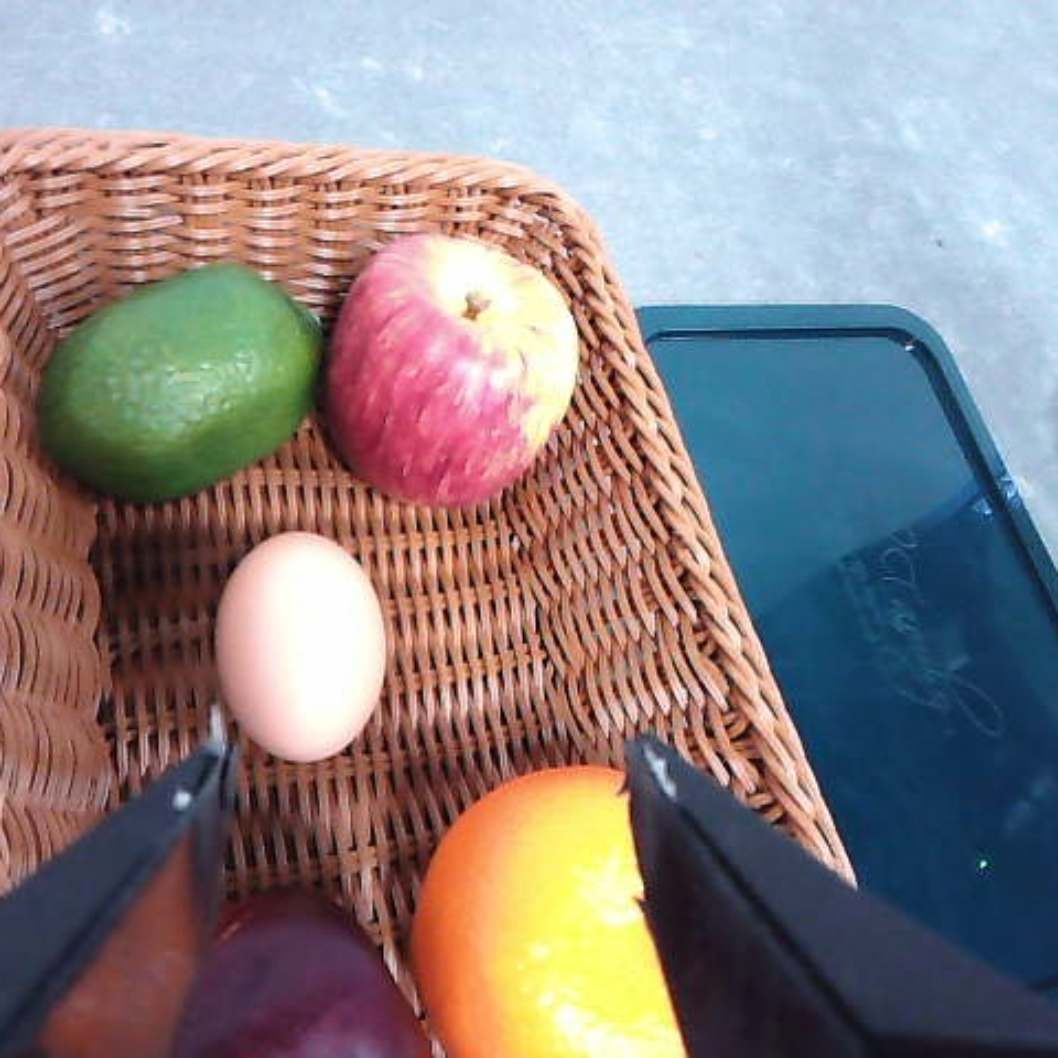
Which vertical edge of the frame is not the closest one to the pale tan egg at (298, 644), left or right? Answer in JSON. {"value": "right"}
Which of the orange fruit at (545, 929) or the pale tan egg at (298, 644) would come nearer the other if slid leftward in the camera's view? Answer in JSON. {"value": "the orange fruit"}
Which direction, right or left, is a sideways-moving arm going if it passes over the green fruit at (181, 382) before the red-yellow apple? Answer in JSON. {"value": "right"}
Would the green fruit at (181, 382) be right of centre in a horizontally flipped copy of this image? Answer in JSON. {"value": "yes"}
